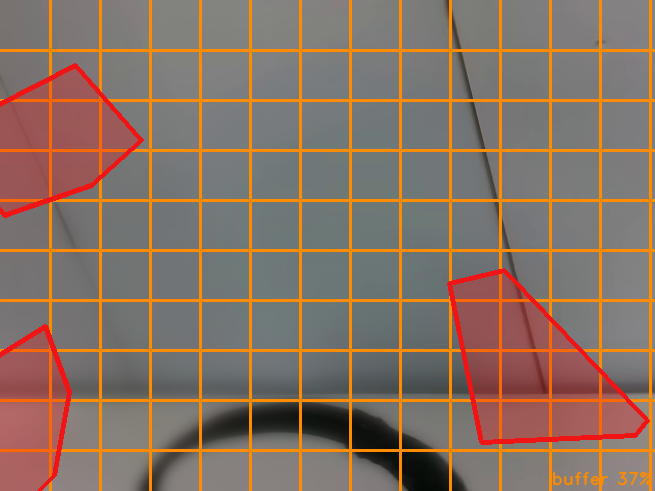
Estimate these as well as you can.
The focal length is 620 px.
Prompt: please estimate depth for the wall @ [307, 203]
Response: 458 millimetres or so.

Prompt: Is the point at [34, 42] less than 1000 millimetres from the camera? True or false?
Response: true

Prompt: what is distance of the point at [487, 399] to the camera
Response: Maybe 438 millimetres.

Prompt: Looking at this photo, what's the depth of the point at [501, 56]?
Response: I'd estimate 359 millimetres.

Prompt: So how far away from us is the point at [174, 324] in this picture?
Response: Close to 574 millimetres.

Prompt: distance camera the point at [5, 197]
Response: About 606 millimetres from the camera.

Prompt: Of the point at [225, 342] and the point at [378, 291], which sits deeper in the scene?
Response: The point at [225, 342], I'd say.

